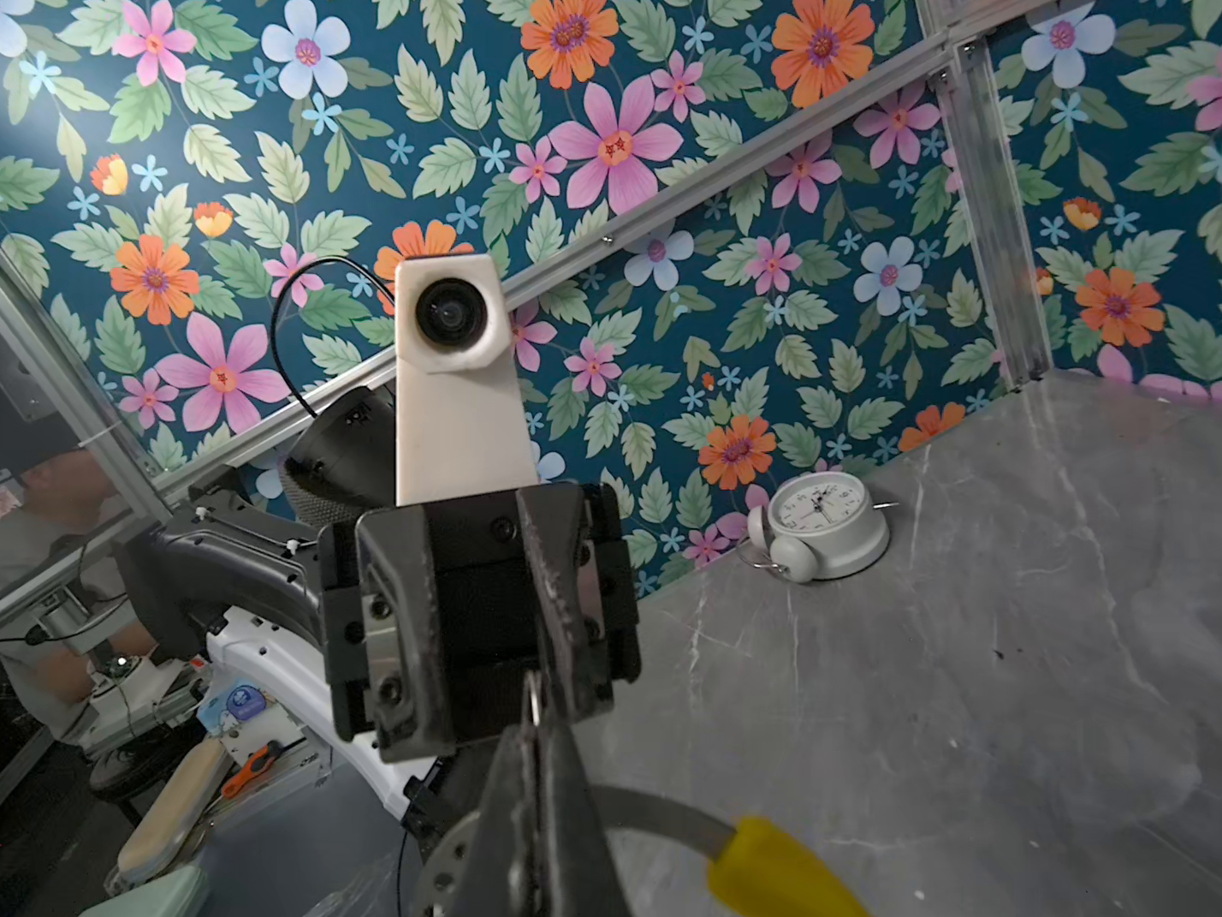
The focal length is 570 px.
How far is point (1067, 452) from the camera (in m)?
0.590
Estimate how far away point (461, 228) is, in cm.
65.6
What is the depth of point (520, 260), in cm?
67.2
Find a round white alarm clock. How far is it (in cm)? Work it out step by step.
Position in the image: (823, 519)
Endpoints: (771, 559), (870, 497)
Size in the image = √((870 − 771)² + (559 − 497)²) = 117 px
Real size ≈ 11.6 cm
Distance from the camera = focal length × real size / size in the image = 570 × 11.6 / 117 = 56.5 cm
